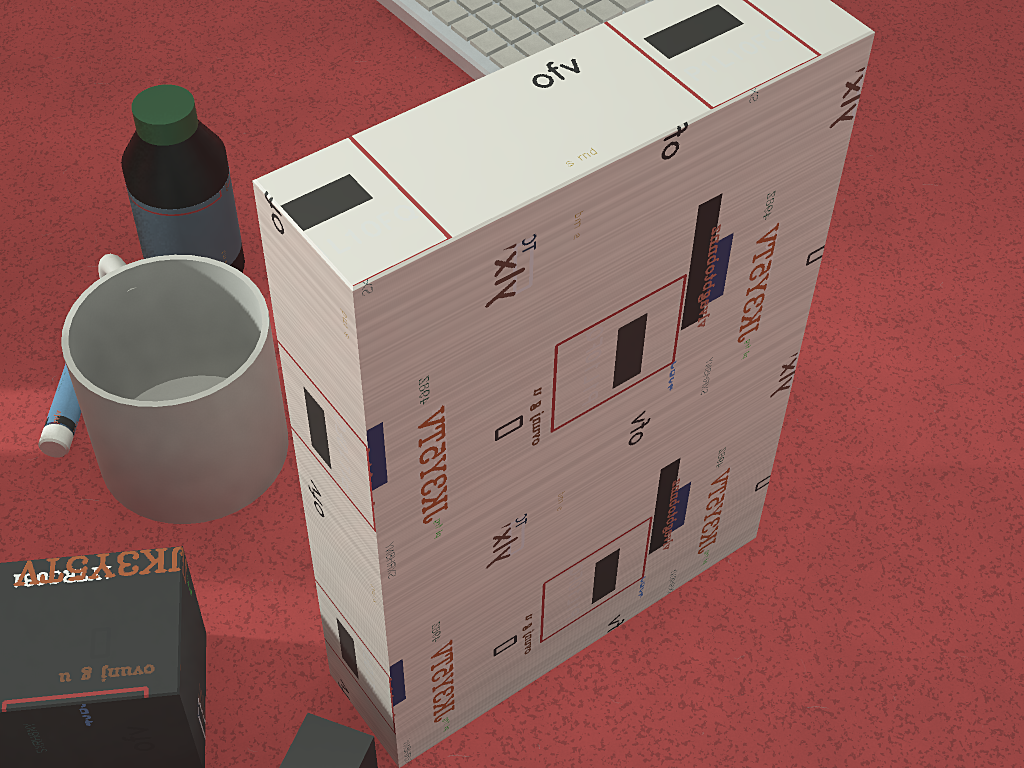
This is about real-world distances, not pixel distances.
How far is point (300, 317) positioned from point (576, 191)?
3.62 inches

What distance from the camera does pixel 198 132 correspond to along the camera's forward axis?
0.747 metres

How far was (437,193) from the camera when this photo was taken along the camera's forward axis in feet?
1.441

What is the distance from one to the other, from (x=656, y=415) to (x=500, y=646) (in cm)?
12.0

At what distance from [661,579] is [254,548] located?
0.187 m

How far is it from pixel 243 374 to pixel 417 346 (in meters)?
0.228

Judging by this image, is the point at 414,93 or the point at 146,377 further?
the point at 414,93

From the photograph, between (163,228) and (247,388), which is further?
(163,228)

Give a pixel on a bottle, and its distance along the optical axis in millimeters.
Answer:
(180, 181), 744 millimeters

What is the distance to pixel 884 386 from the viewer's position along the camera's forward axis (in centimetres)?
77.1

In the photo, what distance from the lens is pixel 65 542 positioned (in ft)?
2.312

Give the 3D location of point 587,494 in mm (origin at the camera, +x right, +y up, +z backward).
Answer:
(29, -42, -578)

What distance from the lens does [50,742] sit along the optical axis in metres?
0.595

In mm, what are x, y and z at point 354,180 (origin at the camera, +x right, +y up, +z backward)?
(-46, 59, -442)

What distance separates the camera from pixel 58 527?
2.329 ft

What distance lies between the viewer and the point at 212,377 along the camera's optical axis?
30.10 inches

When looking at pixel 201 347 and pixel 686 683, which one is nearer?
pixel 686 683

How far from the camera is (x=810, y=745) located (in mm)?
643
